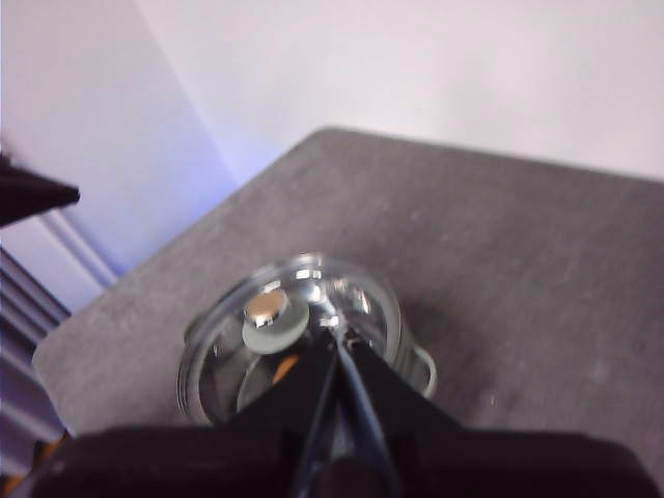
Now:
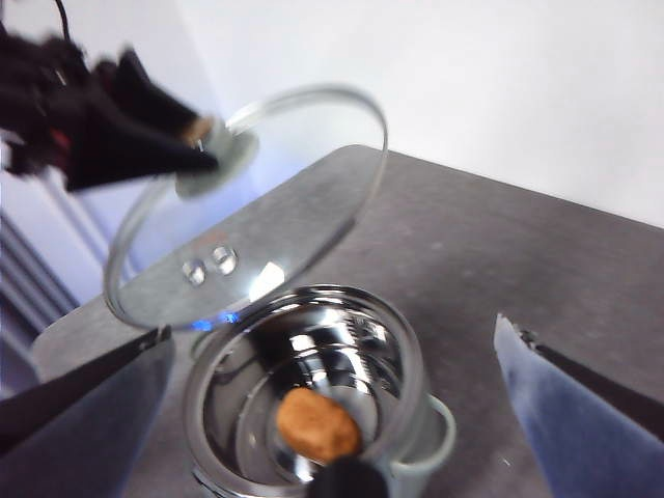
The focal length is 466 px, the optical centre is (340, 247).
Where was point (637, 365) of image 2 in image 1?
[609, 302]
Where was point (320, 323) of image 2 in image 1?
[306, 300]
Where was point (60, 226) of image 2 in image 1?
[47, 242]
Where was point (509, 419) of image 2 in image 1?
[493, 365]
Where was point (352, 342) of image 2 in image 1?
[337, 314]
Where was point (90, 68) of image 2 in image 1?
moved
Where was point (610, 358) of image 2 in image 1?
[583, 298]
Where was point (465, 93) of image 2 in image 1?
[426, 65]
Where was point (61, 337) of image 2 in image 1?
[60, 344]
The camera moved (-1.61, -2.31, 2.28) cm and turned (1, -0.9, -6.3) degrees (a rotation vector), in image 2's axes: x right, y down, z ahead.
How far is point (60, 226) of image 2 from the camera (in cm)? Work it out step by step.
Match in image 1: (47, 242)
Lens distortion: small
With the camera's turn undone = (47, 242) rotated by (-1, 0.9, 6.3) degrees = (59, 219)
Parallax in y = 219 − 226 = -7 px, too small to triangulate
Depth by eye ≈ 130.3 cm
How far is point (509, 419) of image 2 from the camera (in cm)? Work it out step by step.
Match in image 1: (493, 365)
Lens distortion: small
With the camera's turn undone = (493, 365) rotated by (-1, 0.9, 6.3) degrees = (487, 391)
Parallax in y = 391 − 419 = -28 px
Pixels from centre = 391 − 247 = 144 px
Depth = (focal length × move down − pixels from centre × move ahead) ÷ parallax = (466 × (-2.31) − 144 × 2.28) ÷ (-28) = (-1076.46 − 328.32) ÷ (-28) = -1404.78 ÷ (-28) = 50.2 cm
